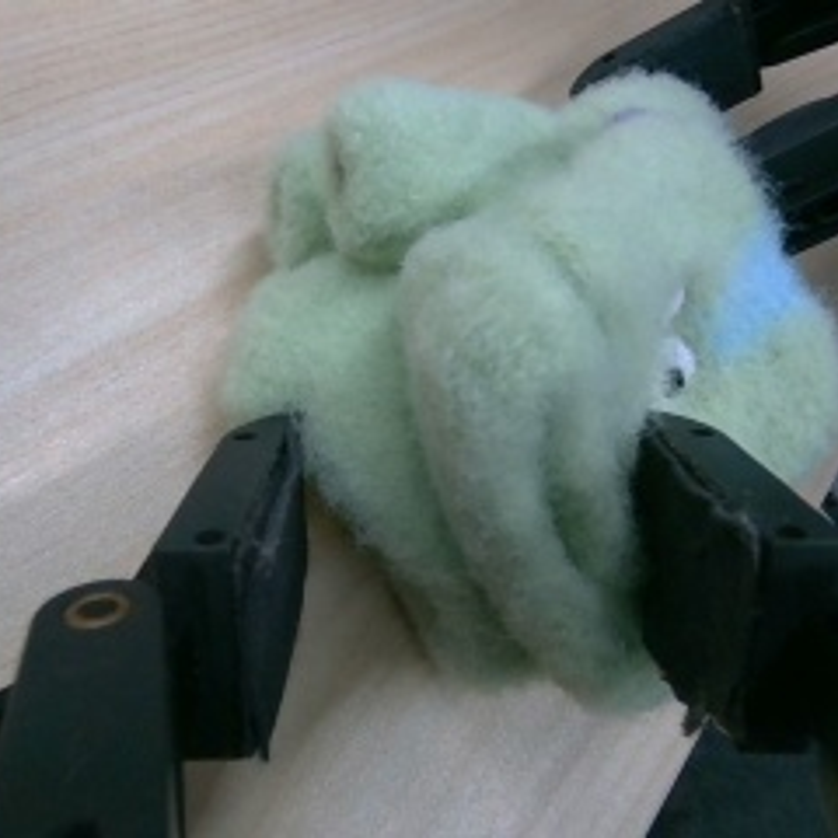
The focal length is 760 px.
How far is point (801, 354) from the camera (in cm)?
10.3
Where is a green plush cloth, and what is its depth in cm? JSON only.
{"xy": [535, 288], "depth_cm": 8.9}
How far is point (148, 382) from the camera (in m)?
0.109
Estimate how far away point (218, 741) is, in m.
0.068
